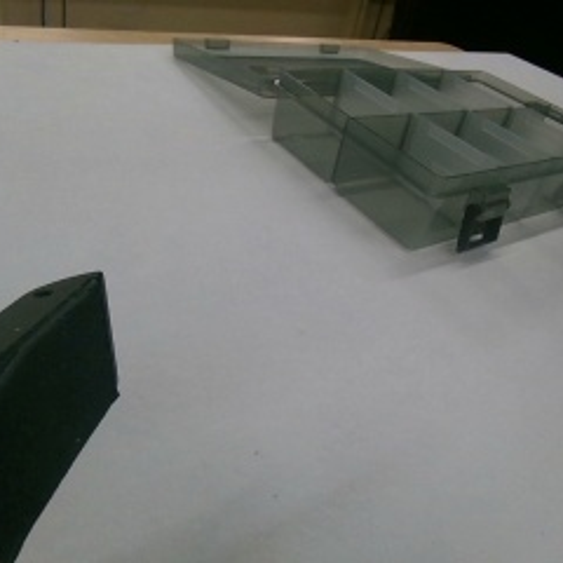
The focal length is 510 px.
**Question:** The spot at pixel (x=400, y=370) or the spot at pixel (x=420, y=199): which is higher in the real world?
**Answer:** the spot at pixel (x=420, y=199)

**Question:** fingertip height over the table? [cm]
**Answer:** 6.2cm

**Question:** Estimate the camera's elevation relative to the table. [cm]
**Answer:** 13.0cm

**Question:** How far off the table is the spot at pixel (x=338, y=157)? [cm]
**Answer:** 2.0cm

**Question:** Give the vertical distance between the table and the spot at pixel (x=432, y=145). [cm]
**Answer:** 3.2cm

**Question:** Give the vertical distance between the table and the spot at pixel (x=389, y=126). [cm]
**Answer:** 3.5cm

